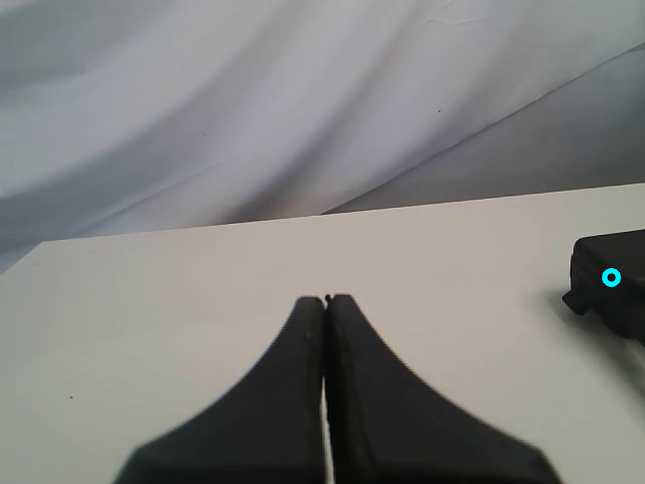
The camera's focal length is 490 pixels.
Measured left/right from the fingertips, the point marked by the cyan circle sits 0.231 m to the right.
